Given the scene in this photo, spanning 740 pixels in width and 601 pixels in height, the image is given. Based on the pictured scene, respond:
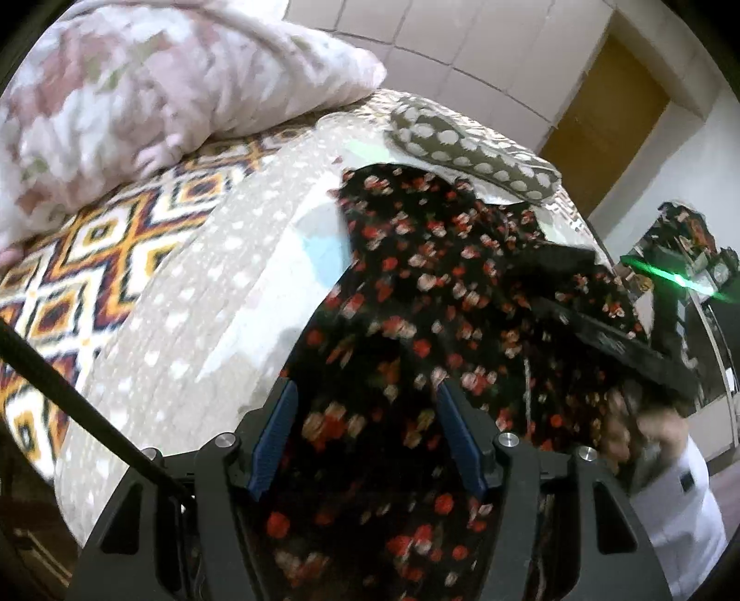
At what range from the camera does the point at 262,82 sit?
301 mm

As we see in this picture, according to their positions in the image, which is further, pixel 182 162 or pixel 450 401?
pixel 182 162

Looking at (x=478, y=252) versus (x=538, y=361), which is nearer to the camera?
(x=538, y=361)

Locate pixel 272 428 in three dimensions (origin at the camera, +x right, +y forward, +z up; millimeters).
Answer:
(-31, 84, -39)

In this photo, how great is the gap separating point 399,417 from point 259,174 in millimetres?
334

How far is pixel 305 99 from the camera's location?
1.353 ft

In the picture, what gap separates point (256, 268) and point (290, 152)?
0.827 ft

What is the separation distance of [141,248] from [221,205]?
102 mm

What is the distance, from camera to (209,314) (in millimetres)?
202

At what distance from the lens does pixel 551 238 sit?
19.82 inches

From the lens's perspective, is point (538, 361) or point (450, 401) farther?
point (538, 361)

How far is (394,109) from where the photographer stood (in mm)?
499

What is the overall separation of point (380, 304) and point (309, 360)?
0.233 feet

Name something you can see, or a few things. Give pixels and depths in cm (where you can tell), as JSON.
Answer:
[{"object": "geometric orange-and-white blanket", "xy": [83, 258]}, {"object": "pink floral duvet", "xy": [138, 93]}, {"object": "thin silver zipper", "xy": [527, 393], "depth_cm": 23.9}, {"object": "bed", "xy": [194, 296], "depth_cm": 20.6}]

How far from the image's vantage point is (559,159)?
2.065 metres

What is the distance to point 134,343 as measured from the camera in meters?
0.165

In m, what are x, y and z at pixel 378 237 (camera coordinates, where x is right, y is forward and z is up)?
(0.010, 0.256, 0.066)

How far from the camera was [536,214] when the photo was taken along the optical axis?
55.3 cm
